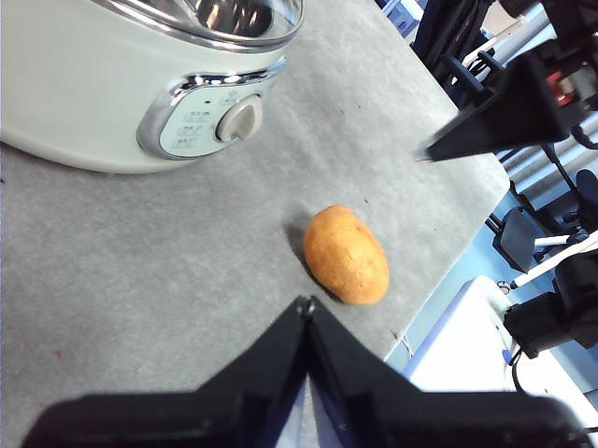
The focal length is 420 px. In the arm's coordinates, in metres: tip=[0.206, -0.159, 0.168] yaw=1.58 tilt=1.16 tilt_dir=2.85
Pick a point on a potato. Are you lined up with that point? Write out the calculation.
Potato: pixel (346, 257)
Where the gripper would land if it went straight down: (141, 434)
Gap right in the image ≈ 0.117 m
Gap up in the image ≈ 0.141 m
Image right, in the arm's axes = (cos(yaw), sin(yaw)) = (cos(1.58), sin(1.58)) = (-0.009, 1.000)
Image up, in the arm's axes = (-sin(yaw), cos(yaw)) = (-1.000, -0.009)
Move = gap right × image right + gap up × image up = 0.117 × (-0.009, 1.000) + 0.141 × (-1.000, -0.009) = (-0.142, 0.116) m
Goal = tip + move = (0.206, -0.159) + (-0.142, 0.116) = (0.064, -0.043) m
Distance to move = √((-0.142)² + 0.116²) = 0.183 m
Lined up (within 0.02 m)? 0.183 ≥ 0.02, so no
